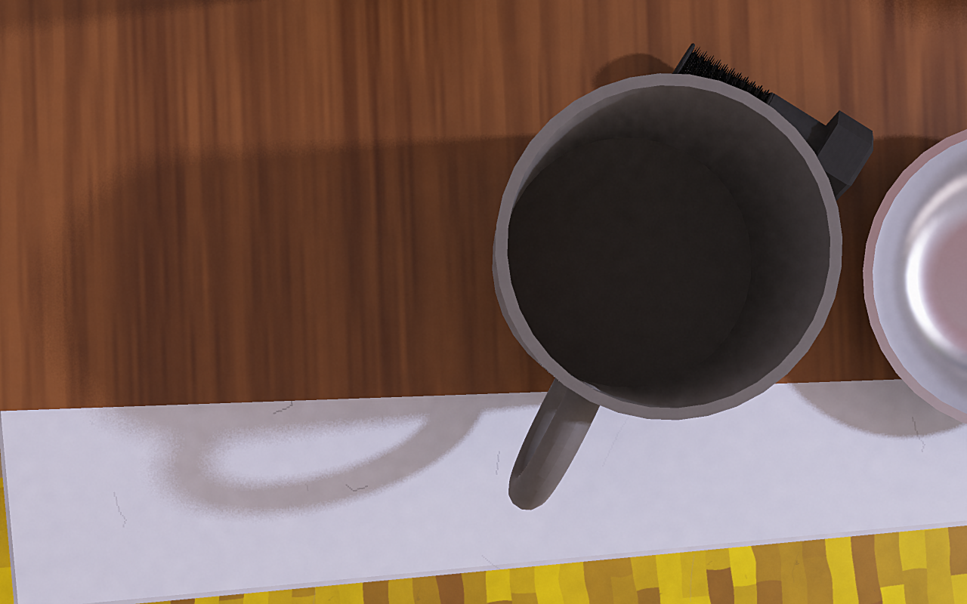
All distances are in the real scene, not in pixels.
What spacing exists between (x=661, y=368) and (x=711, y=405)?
0.098 m

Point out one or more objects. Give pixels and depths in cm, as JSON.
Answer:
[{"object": "mug", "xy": [660, 259], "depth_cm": 43.2}]

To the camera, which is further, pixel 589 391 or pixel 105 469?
pixel 105 469

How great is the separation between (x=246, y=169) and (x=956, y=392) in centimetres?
23.7

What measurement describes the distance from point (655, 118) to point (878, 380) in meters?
0.120

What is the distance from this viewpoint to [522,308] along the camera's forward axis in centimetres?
43.2

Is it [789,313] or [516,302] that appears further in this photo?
[789,313]

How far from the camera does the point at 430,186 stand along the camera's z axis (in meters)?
0.436

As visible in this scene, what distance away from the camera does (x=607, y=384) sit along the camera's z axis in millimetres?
432

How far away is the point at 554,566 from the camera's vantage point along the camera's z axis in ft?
3.967

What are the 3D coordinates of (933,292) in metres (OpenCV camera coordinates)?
(0.145, -0.003, 0.432)

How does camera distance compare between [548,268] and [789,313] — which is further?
[548,268]

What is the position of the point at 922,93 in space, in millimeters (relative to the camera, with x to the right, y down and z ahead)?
(143, -68, 437)

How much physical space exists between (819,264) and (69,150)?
0.242 metres

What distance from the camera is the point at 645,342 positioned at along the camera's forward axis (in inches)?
17.00

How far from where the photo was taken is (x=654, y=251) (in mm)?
432

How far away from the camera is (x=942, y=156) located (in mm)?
416

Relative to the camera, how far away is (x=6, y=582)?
3.965 ft
